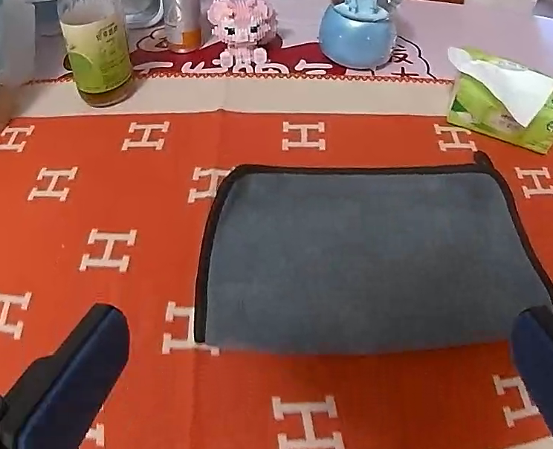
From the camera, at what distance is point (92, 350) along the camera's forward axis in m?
0.098

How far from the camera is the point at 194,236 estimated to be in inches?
15.99

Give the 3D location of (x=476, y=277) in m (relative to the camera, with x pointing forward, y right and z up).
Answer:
(0.363, 0.169, -0.048)

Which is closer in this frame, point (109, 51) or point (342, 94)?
point (109, 51)

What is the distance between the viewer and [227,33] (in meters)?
0.533

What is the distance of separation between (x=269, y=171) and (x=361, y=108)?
15.4 centimetres

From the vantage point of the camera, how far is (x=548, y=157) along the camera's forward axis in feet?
1.550

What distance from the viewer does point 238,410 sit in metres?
0.314

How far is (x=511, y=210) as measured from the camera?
1.309 feet

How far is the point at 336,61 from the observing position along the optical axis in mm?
560

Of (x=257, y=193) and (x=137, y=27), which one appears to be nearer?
(x=257, y=193)

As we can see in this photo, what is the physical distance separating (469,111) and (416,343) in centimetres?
28.2

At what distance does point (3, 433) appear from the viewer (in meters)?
0.069

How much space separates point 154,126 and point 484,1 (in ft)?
2.125

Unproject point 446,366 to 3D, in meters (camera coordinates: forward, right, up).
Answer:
(0.332, 0.131, -0.114)

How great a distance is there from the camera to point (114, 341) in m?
0.108

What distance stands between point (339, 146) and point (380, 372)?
0.245 metres

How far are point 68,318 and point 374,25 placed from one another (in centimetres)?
46.6

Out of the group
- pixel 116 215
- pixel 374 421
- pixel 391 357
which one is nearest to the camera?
pixel 374 421

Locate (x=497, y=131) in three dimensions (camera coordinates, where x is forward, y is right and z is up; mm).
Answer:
(474, 253, 104)

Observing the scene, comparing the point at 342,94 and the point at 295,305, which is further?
the point at 342,94

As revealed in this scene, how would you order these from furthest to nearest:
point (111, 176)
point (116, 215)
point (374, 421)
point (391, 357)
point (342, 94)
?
1. point (342, 94)
2. point (111, 176)
3. point (116, 215)
4. point (391, 357)
5. point (374, 421)

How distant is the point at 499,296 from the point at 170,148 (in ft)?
1.151
